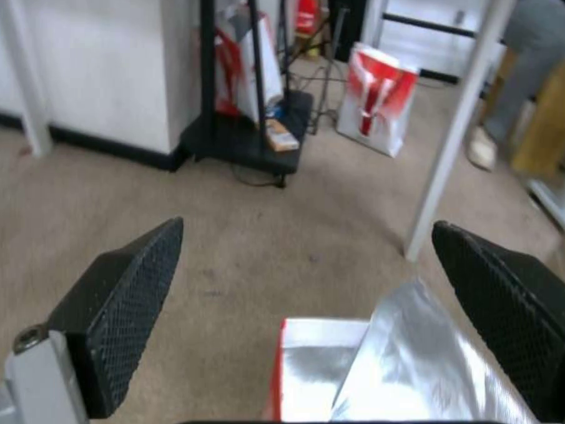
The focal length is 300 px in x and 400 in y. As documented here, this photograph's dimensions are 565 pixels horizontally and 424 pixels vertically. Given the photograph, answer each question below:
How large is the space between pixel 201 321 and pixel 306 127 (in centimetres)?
78.5

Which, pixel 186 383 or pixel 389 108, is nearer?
pixel 186 383

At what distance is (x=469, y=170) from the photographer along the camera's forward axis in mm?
1398

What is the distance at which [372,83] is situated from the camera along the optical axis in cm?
128.8

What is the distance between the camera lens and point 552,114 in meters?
1.398

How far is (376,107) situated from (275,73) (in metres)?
0.468

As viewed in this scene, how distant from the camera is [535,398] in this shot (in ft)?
0.248

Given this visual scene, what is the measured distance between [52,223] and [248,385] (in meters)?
0.618

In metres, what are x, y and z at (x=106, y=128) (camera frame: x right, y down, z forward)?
(-0.587, -0.208, 1.004)

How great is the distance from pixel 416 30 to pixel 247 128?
2.021 meters

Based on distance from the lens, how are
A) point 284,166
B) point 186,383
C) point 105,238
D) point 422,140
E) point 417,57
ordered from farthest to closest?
point 417,57, point 422,140, point 284,166, point 105,238, point 186,383

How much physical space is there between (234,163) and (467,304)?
98.2cm

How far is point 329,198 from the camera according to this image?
3.457 ft

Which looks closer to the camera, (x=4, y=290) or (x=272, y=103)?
(x=4, y=290)

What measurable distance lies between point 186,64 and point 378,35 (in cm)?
200.5

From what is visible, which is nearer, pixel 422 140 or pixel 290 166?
pixel 290 166

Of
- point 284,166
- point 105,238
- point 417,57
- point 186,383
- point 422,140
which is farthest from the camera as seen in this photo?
point 417,57

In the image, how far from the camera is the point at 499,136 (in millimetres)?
1446

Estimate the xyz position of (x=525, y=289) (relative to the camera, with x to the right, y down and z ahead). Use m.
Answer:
(0.064, 0.015, 0.079)

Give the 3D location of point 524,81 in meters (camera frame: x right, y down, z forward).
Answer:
(1.046, -0.424, 1.304)

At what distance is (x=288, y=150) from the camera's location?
107.0 centimetres

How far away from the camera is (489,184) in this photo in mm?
1337

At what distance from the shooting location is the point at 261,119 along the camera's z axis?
1028 mm
